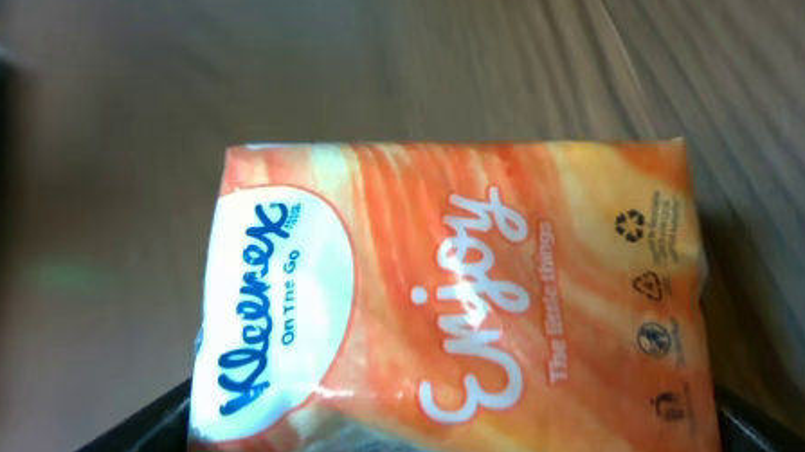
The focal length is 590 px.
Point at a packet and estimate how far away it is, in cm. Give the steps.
Pixel: (452, 323)
Edge pixels: (204, 324), (701, 324)
Size in pixels = 701 - 204 = 497 px
True size ~ 6.9 cm
Depth = focal length * true size / size in pixels = 590 * 6.9 / 497 = 8.2 cm
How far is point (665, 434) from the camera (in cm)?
7.4
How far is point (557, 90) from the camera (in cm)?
17.1
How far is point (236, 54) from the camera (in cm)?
26.3
